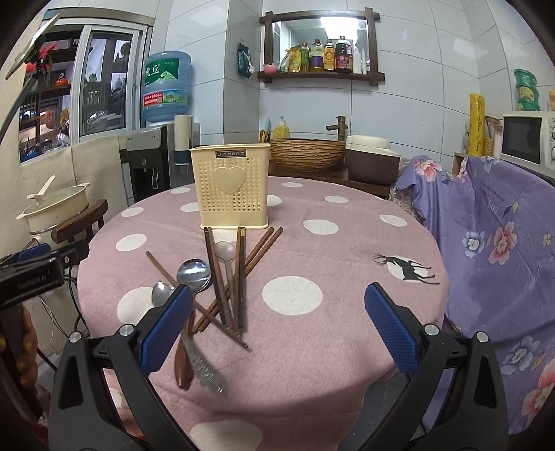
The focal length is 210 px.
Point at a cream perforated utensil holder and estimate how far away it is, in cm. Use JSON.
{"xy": [232, 172], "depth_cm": 35.7}
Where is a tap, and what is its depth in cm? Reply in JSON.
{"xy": [342, 126], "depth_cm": 105.9}
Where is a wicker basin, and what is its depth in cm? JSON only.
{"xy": [315, 155], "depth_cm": 87.1}
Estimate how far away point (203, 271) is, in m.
0.249
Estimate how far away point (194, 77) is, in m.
0.907
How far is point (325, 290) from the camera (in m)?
0.249
